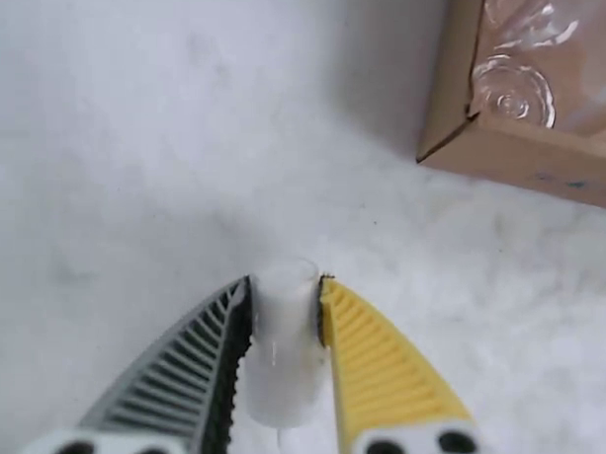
The estimated depth of the surface at column 437, row 183 from the camera is 16.6 cm.
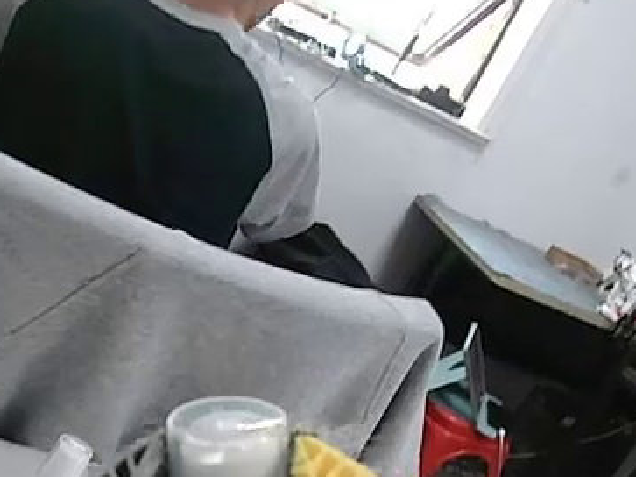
The estimated depth of the surface at column 566, row 200 from the camera is 243.7 cm.
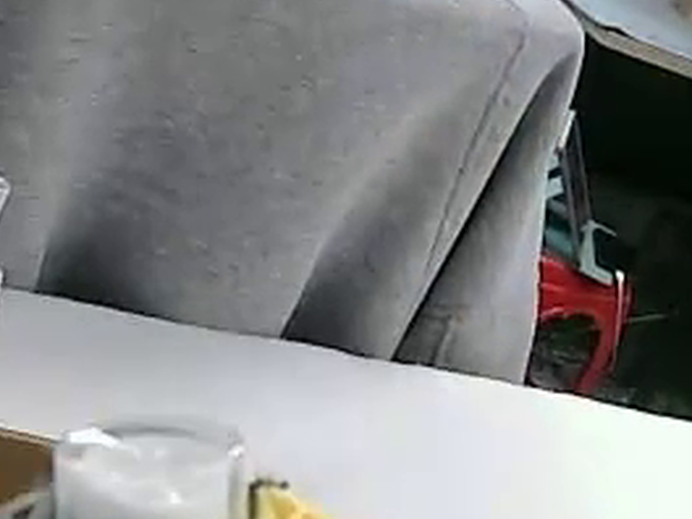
The estimated depth of the surface at column 577, row 431 from the camera is 62.5 cm.
